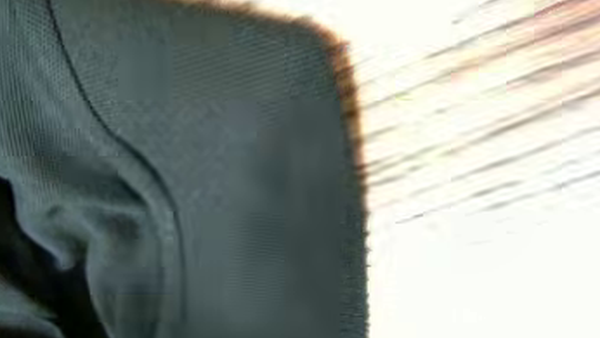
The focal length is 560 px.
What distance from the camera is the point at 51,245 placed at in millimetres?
153

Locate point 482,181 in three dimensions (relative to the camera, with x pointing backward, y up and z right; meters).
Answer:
(-0.139, -0.003, 0.042)

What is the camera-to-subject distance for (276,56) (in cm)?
13.4

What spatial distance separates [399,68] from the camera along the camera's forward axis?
0.438ft

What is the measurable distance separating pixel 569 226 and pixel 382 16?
65 mm

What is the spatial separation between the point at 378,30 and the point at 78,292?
0.372 ft

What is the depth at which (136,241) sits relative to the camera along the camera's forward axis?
14.9 cm

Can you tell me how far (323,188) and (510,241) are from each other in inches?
1.84

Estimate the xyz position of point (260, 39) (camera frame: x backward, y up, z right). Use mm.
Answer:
(-133, 31, -10)

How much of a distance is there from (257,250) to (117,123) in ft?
0.163

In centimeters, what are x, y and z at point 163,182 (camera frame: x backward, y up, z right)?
(-14.4, -0.4, -3.6)

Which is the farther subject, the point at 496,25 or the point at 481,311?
the point at 481,311

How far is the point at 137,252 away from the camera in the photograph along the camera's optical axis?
0.492 ft

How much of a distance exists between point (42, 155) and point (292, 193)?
6.5 centimetres

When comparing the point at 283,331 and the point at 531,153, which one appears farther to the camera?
the point at 283,331

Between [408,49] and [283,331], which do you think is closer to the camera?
[408,49]

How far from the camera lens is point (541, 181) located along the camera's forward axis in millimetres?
136

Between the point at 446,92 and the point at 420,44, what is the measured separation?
0.013m

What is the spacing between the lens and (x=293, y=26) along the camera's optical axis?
13.4 centimetres

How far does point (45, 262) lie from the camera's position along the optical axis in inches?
6.32

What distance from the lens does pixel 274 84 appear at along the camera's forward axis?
0.448 feet
